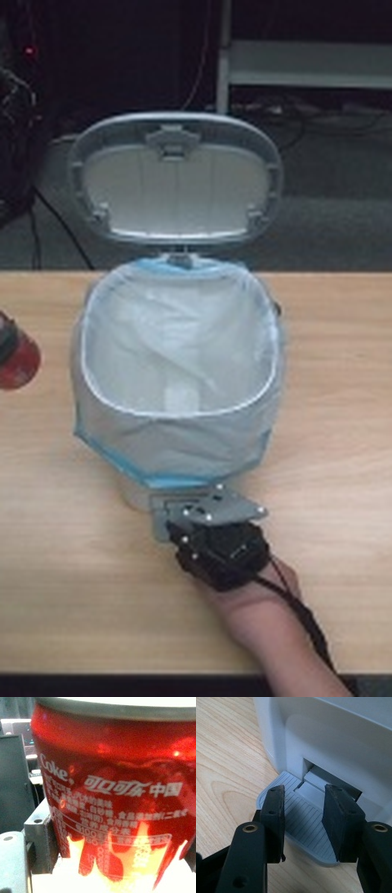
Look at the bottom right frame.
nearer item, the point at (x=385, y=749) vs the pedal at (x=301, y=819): point at (x=385, y=749)
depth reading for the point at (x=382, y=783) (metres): 0.083
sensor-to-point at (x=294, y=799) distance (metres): 0.105
